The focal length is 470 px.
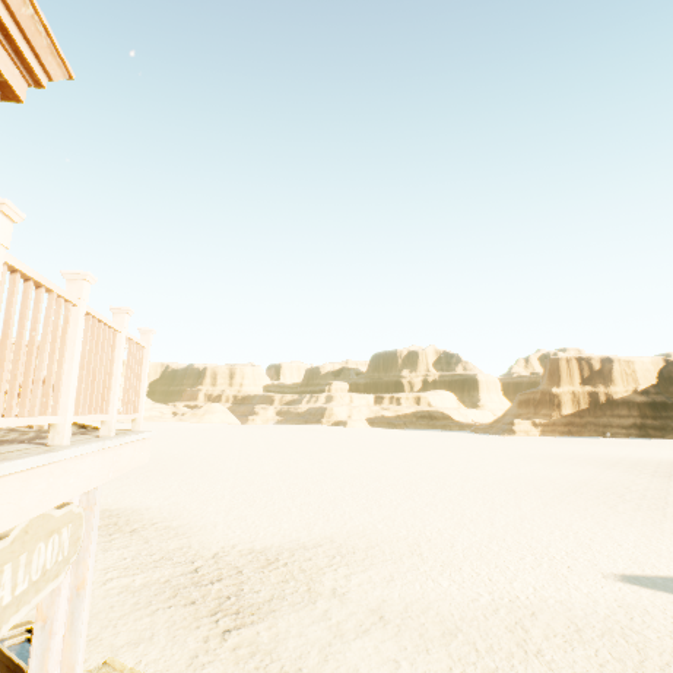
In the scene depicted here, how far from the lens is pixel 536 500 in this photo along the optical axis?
22.2 metres

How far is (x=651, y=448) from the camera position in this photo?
64619 millimetres

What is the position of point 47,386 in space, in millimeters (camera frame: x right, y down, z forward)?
(-1597, 270, 2477)

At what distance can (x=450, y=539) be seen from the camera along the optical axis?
14628mm

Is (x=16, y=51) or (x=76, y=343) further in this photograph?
(x=16, y=51)

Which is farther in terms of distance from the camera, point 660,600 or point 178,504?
point 178,504

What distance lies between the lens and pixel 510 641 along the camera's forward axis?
8.20 m

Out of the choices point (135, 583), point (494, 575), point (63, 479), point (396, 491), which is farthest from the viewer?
point (396, 491)

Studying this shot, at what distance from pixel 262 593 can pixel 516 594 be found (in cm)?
534

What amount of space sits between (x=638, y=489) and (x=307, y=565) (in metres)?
22.8

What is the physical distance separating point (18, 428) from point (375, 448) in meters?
48.1

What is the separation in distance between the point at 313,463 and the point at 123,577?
2468 centimetres

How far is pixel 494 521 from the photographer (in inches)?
681

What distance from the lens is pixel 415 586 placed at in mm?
10545

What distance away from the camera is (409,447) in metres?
54.4

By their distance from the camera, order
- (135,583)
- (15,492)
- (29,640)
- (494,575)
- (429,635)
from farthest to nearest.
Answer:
(494,575) > (135,583) > (429,635) > (29,640) > (15,492)

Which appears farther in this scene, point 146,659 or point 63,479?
point 146,659

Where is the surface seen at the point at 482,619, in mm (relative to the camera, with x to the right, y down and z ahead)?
(2639, 5192, 9004)

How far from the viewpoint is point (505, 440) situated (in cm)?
7632

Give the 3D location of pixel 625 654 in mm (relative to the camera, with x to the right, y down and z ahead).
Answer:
(4561, 5052, 7974)

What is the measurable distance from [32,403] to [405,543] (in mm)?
13342

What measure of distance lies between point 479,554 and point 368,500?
7920 mm

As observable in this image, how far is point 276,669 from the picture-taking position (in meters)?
6.91
